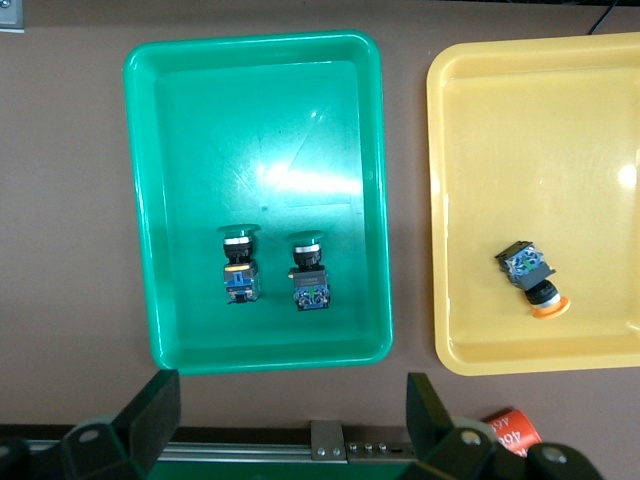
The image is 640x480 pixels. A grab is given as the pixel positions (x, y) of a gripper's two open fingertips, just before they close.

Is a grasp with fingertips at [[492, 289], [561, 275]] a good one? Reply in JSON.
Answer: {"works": true}

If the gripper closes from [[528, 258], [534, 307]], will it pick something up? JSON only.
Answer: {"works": false, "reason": "too_narrow"}

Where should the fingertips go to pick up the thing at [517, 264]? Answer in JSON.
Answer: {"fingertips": [[505, 293], [553, 263]]}

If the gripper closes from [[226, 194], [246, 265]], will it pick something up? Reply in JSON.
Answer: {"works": false, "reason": "finger_hits_object"}

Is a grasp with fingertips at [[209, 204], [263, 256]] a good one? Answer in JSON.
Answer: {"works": false, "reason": "slips"}

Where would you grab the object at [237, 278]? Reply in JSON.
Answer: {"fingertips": [[219, 264], [266, 258]]}

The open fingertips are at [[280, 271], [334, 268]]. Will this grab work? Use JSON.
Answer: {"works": true}

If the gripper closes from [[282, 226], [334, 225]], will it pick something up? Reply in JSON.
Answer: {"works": false, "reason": "slips"}

